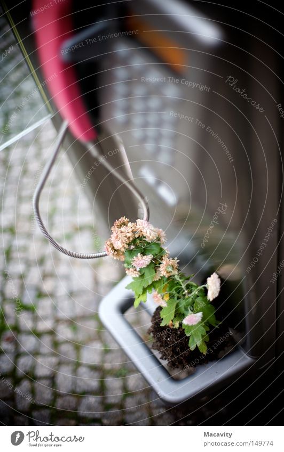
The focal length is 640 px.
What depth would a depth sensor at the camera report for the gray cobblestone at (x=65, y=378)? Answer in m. 1.77 m.
